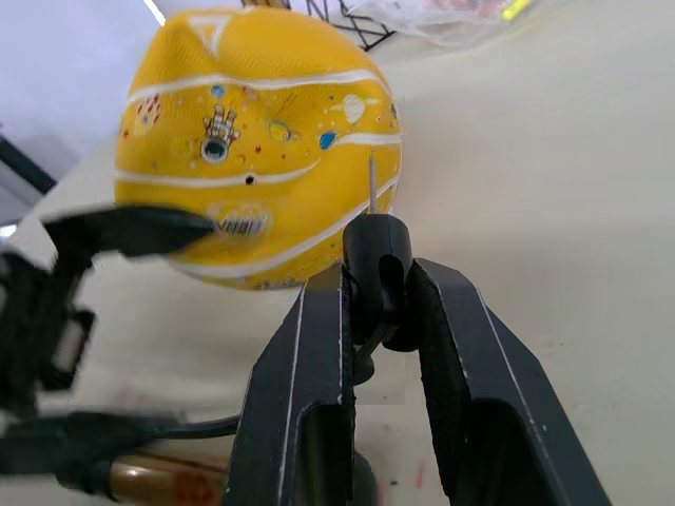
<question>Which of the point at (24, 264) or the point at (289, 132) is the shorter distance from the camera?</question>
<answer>point at (24, 264)</answer>
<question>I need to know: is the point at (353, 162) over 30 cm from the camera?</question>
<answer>no</answer>
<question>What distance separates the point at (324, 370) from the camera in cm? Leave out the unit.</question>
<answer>6.4</answer>
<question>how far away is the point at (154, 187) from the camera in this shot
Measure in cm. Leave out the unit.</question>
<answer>23.7</answer>
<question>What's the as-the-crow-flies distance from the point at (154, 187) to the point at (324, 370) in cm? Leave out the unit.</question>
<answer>20.9</answer>
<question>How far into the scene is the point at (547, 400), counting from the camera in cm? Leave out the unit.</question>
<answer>6.1</answer>
